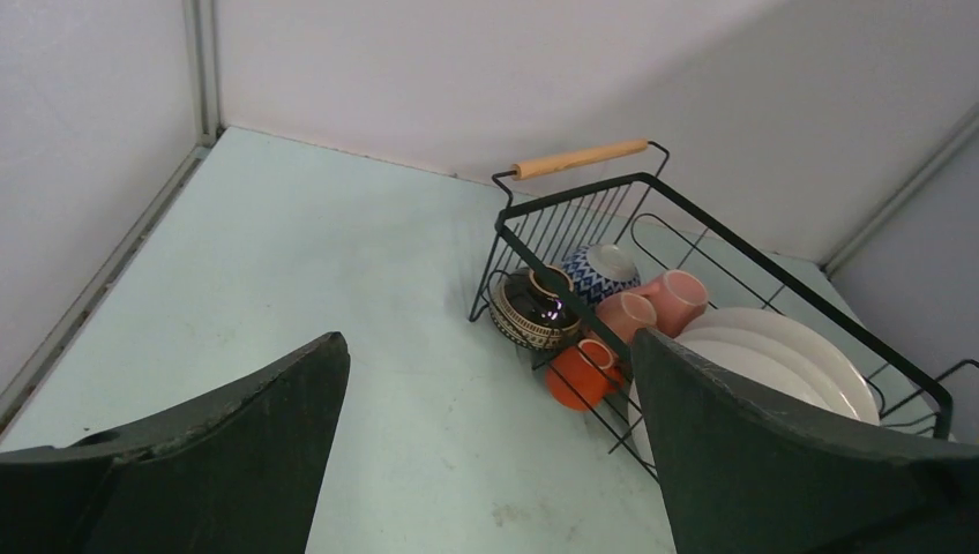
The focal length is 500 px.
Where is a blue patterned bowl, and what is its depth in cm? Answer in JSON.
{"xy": [599, 266], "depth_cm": 63.7}
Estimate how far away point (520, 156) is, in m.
0.827
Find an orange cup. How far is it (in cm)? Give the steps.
Location: (582, 364)
Opposite edges: (563, 351), (602, 398)
Span in pixels = √((602 - 563)² + (398 - 351)²) = 61 px
Real span ≈ 6.2 cm
Depth = focal length × real span / span in pixels = 500 × 6.2 / 61 = 50.8 cm
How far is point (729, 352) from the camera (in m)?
0.414
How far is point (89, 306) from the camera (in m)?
0.485
